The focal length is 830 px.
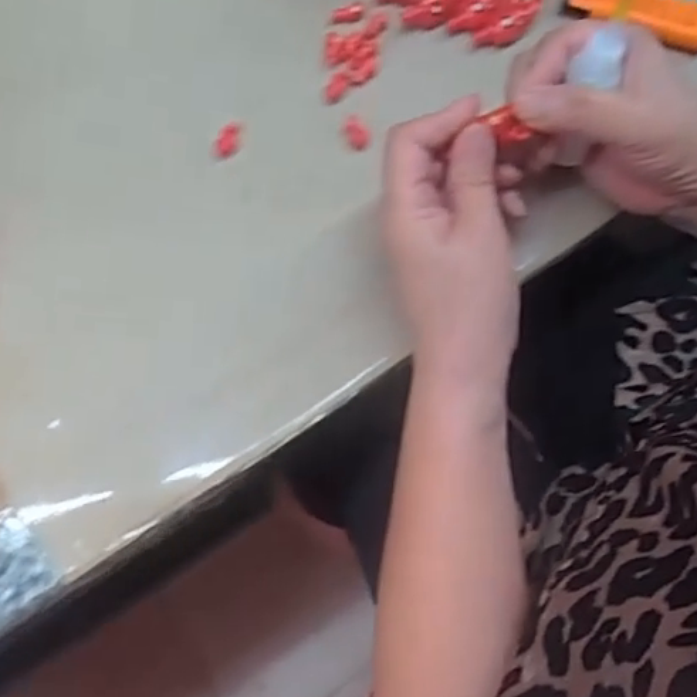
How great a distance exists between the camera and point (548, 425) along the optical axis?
51.7 cm

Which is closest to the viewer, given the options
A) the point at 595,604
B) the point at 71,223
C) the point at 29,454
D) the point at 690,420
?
the point at 595,604

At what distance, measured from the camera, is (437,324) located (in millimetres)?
358

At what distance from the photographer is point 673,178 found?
38.2 centimetres

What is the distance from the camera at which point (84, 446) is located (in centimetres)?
39.4

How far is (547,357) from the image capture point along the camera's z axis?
0.54 m

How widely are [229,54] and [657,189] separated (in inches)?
9.81

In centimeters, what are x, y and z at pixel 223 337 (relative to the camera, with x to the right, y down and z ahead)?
(-6.2, -0.6, 41.7)

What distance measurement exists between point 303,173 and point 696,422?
0.23 meters

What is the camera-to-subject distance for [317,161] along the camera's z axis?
43.2 cm

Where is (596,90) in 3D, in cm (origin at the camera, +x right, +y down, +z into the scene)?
(11.0, -11.4, 36.6)

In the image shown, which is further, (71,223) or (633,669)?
(71,223)

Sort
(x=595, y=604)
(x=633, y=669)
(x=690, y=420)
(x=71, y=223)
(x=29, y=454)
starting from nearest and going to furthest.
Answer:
(x=633, y=669), (x=595, y=604), (x=690, y=420), (x=29, y=454), (x=71, y=223)

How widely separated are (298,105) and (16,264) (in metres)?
0.17

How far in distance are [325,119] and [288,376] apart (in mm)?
137

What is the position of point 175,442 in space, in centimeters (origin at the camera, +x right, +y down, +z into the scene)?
(-8.3, 4.5, 40.1)

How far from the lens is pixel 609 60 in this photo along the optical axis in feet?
1.18

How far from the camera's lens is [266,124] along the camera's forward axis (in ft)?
1.43

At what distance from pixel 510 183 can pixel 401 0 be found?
13.8 cm

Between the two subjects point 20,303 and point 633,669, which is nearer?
point 633,669

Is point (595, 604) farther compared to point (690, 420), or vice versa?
point (690, 420)

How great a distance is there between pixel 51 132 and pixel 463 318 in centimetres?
25.9

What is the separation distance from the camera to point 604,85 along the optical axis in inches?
14.46
